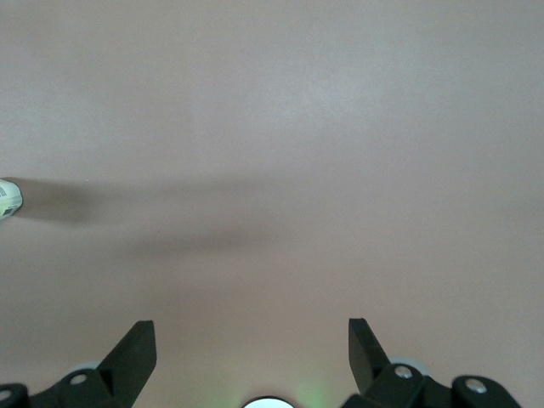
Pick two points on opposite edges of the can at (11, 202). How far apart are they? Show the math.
Real span ≈ 6.0 cm
Opposite edges: (11, 182), (11, 215)
Span in pixels = 215 - 182 = 33 px
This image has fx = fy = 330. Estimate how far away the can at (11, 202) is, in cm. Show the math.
Distance = focal length · real span / span in pixels = 330 · 6.0 / 33 = 60.0 cm
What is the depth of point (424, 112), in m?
0.582
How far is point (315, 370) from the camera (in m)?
0.693
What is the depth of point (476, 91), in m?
0.574
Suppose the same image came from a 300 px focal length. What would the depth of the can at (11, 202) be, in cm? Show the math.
Distance = focal length · real span / span in pixels = 300 · 6.0 / 33 = 54.5 cm
